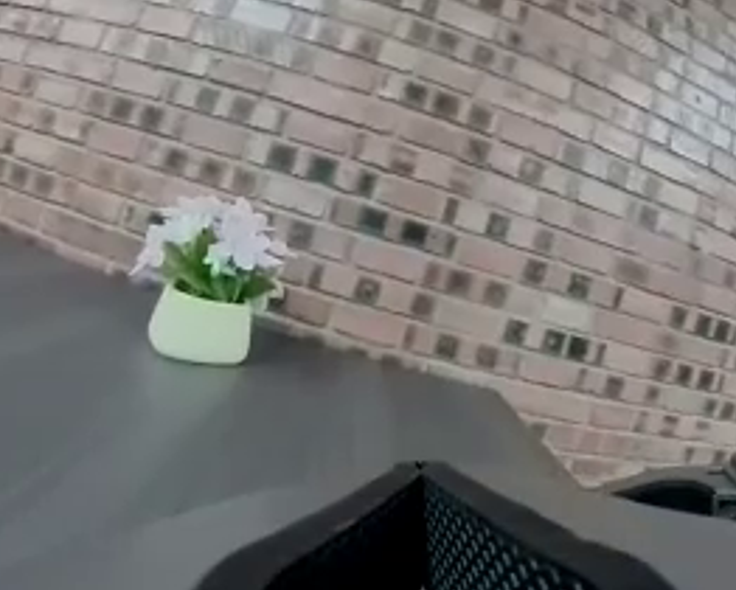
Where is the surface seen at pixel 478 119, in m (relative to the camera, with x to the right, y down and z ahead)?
(0.200, -0.322, 0.714)

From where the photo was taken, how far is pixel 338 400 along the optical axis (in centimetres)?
54.2

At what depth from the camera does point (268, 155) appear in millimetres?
721

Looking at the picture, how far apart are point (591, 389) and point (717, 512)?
2.224 ft

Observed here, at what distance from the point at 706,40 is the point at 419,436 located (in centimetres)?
105.2

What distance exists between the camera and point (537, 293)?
29.88 inches

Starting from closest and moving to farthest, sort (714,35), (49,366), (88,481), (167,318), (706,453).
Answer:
1. (88,481)
2. (49,366)
3. (167,318)
4. (714,35)
5. (706,453)

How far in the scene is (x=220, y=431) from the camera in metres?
0.385

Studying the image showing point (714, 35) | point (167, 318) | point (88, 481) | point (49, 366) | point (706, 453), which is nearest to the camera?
point (88, 481)

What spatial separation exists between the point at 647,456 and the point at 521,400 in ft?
1.194

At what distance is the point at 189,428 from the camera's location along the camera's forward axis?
37.2cm

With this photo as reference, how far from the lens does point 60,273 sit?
25.02 inches

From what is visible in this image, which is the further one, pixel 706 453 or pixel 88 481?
pixel 706 453

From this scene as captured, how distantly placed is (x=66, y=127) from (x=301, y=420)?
0.728 meters

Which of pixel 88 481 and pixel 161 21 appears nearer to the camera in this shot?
pixel 88 481

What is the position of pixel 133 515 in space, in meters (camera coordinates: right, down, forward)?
(-0.150, 0.141, 0.246)

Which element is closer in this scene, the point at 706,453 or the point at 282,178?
the point at 282,178

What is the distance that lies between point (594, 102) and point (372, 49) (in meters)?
0.450

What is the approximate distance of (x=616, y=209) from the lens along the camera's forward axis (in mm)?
738

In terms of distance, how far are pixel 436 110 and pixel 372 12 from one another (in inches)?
8.94

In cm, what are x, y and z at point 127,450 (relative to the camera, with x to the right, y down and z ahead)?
(-18.5, 12.2, 30.6)

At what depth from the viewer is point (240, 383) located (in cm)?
50.3

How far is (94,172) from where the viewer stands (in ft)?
2.369
